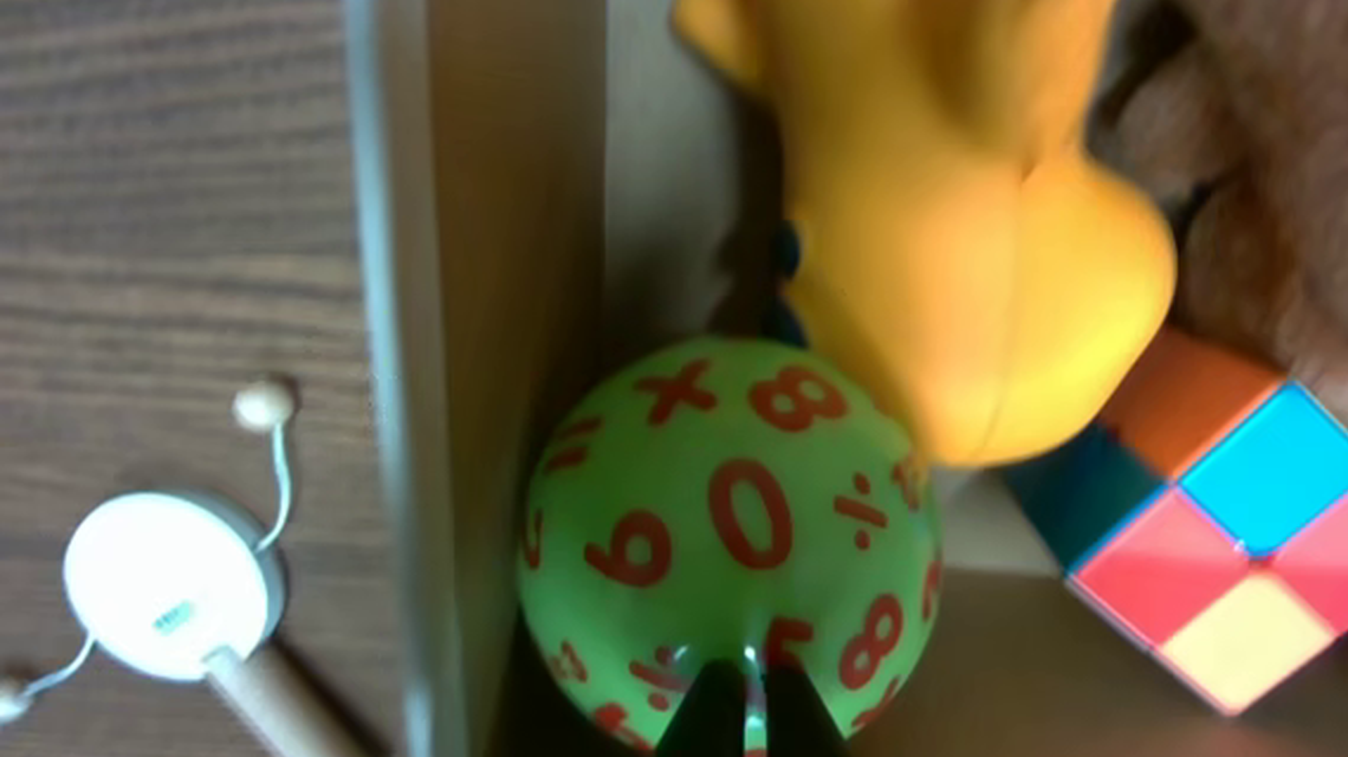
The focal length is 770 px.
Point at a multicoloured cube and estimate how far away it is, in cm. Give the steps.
Position in the image: (1238, 535)
Opposite edges: (1112, 622), (1328, 414)
Apparent size = √((1328 − 1112)² + (622 − 414)²) = 300 px
Actual size ≈ 5.0 cm
Depth = focal length × actual size ÷ apparent size = 770 × 5.0 ÷ 300 = 12.8 cm
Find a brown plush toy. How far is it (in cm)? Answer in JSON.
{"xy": [1320, 119], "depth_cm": 10.6}
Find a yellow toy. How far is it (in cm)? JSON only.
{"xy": [980, 287], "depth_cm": 11.1}
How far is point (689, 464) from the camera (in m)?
0.097
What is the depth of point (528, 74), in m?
0.102
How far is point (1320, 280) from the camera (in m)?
0.113
